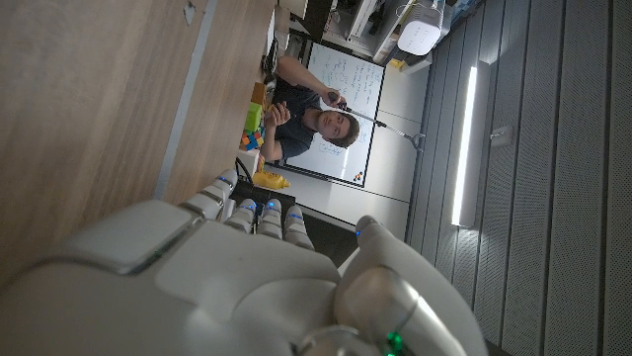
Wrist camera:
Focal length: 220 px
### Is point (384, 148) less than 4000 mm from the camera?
yes

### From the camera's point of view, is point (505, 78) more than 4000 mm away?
no

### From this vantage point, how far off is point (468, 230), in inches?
approximately 66.7 in

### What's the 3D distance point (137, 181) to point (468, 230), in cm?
approximately 206.3 cm

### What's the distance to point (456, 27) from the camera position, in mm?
approximately 2416 mm

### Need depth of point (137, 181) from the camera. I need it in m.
approximately 0.172 m

